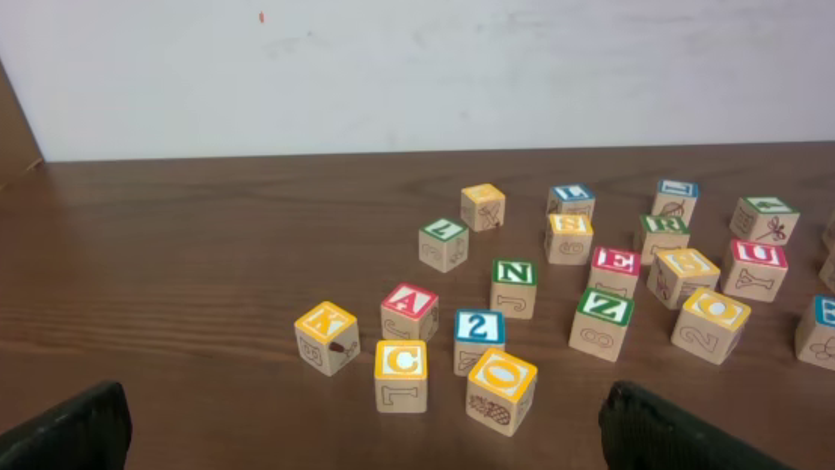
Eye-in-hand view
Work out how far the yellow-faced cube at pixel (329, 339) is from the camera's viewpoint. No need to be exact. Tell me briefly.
Somewhere near 0.30 metres.
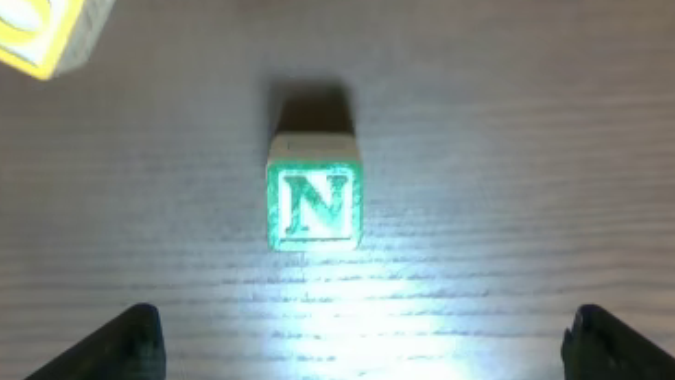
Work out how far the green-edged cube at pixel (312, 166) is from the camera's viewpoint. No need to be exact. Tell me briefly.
Somewhere near 0.18 metres.
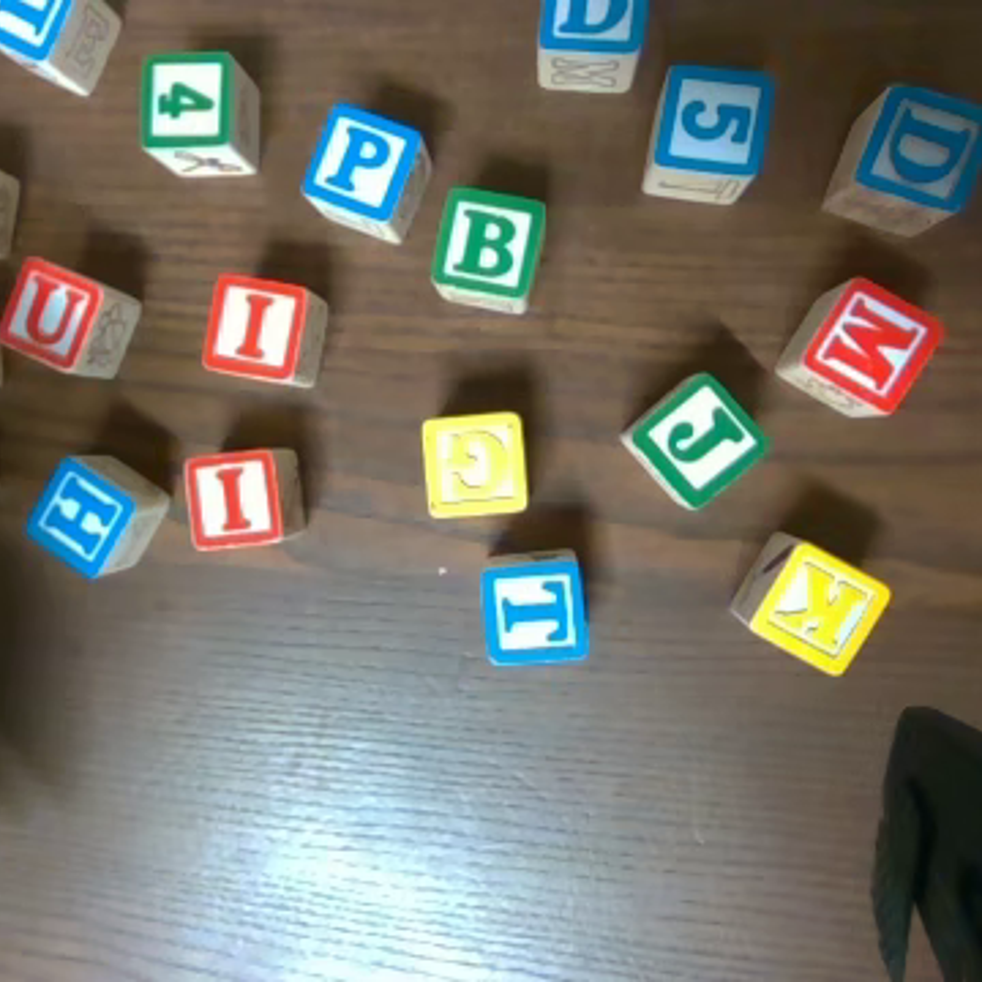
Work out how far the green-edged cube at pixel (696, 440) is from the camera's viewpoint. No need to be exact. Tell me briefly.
Somewhere near 0.26 metres.
